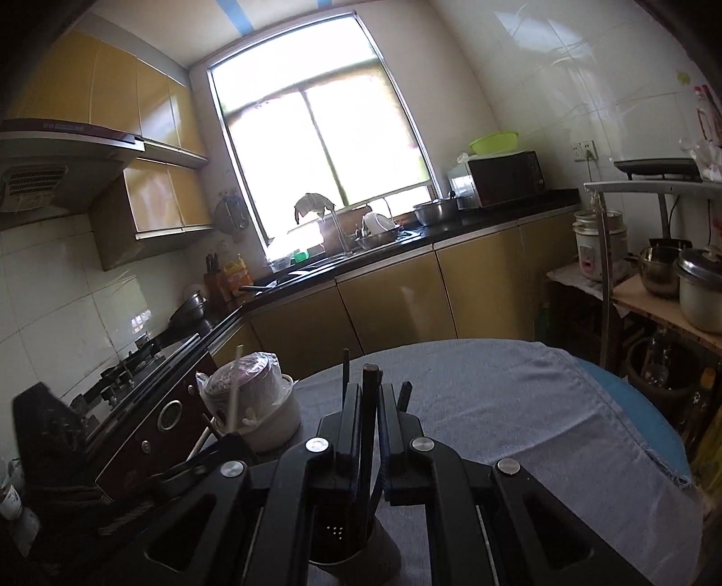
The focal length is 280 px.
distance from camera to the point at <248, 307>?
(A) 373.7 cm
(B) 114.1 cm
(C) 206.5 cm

B

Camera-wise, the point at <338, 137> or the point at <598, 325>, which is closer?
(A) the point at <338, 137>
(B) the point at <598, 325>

B

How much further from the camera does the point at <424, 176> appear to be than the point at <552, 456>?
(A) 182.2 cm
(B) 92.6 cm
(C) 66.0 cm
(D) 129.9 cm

D

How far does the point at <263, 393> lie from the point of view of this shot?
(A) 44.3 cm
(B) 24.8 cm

A

